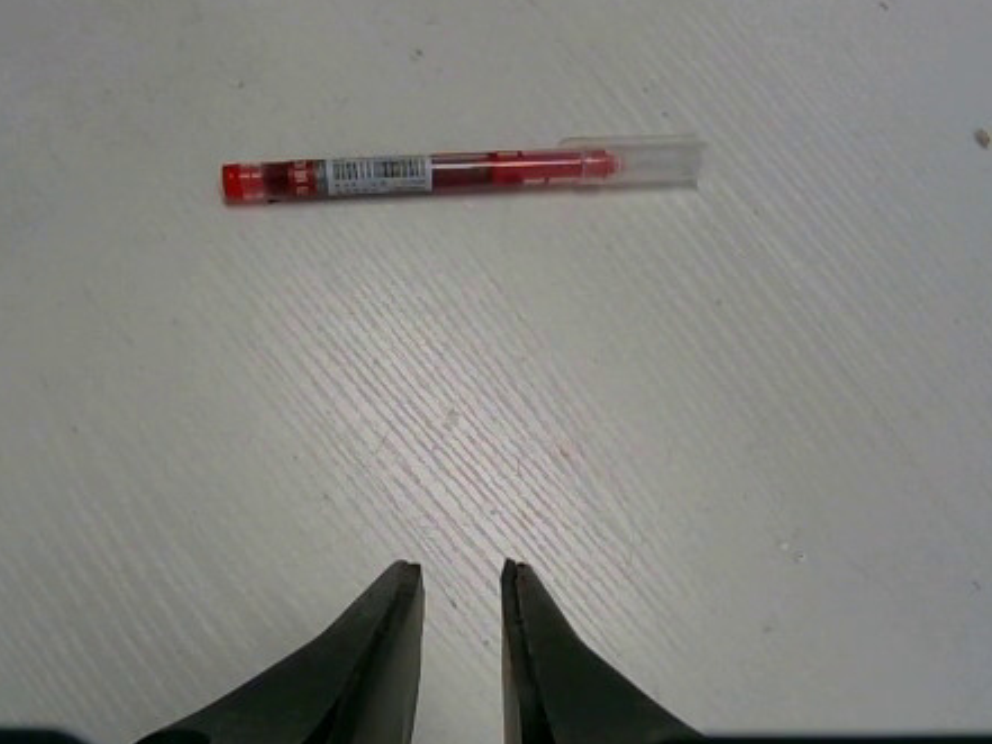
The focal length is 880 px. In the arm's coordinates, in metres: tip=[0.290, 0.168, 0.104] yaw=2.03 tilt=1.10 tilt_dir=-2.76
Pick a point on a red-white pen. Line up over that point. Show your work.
Red-white pen: at (583, 160)
Going straight down, the gripper lands at: (421, 615)
Gap right in the picture ≈ 0.043 m
Gap up in the picture ≈ 0.134 m
Picture right, in the arm's axes = (cos(yaw), sin(yaw)) = (cos(2.03), sin(2.03)) = (-0.443, 0.896)
Picture up, in the arm's axes = (-sin(yaw), cos(yaw)) = (-0.896, -0.443)
Move = gap right × picture right + gap up × picture up = 0.043 × (-0.443, 0.896) + 0.134 × (-0.896, -0.443) = (-0.139, -0.021) m
Goal = tip + move = (0.290, 0.168) + (-0.139, -0.021) = (0.151, 0.147) m
Length of the move = √((-0.139)² + (-0.021)²) = 0.141 m
Lined up to begin with (within 0.02 m)? 0.141 ≥ 0.02, so no
